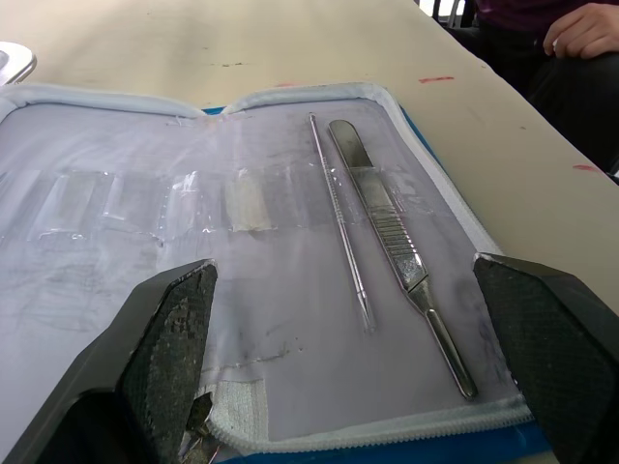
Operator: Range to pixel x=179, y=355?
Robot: 73 mm
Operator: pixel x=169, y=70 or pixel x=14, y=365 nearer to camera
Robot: pixel x=14, y=365
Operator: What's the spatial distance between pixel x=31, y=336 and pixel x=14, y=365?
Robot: 7 mm
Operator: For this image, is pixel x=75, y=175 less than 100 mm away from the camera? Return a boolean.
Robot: false
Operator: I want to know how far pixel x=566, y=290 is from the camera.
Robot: 69 mm
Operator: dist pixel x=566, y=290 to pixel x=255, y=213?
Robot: 86 mm
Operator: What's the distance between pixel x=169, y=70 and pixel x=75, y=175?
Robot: 125 mm
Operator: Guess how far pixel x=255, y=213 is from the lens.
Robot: 122 mm
